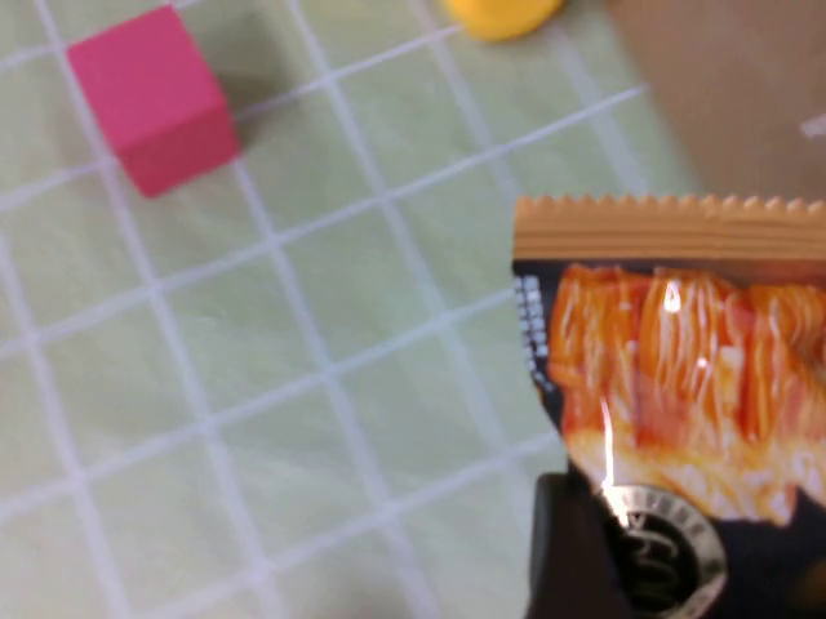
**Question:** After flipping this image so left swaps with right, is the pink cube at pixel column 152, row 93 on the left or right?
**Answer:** right

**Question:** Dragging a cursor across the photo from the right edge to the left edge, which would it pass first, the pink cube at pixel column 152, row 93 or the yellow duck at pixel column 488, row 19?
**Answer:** the yellow duck

